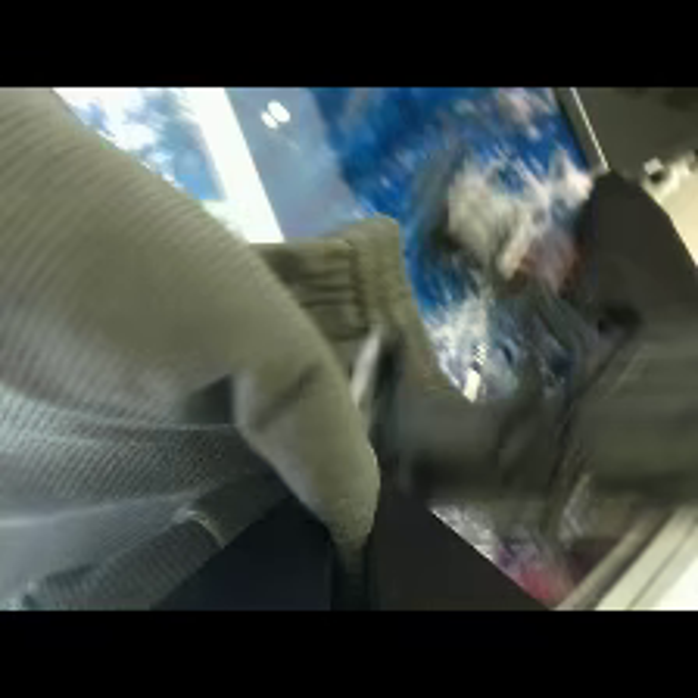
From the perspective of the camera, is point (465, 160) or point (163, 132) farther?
point (465, 160)

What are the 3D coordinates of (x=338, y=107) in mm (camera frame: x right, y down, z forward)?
(10, -234, 691)

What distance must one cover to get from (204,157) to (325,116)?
5.99 inches

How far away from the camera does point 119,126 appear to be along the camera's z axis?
53.7 centimetres

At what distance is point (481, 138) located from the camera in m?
0.822

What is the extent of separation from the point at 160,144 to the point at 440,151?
32.9cm

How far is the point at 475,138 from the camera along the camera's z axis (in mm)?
815

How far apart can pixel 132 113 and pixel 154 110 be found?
2.0 cm

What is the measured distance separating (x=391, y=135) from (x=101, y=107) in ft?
0.979

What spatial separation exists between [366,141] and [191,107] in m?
0.185

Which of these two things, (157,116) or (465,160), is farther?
(465,160)

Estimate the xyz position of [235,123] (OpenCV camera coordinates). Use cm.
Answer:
(-7.5, -19.2, 60.5)

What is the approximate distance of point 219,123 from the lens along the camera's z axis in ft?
1.952

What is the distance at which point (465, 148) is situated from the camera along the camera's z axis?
79.9 cm

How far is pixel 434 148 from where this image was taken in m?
0.765

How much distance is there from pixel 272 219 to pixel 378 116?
0.199m

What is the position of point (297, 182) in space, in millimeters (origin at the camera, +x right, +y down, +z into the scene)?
(-25, -150, 628)

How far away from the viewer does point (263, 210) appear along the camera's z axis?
0.596 m

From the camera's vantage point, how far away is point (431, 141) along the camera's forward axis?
765 mm

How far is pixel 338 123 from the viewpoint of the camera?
0.684 metres
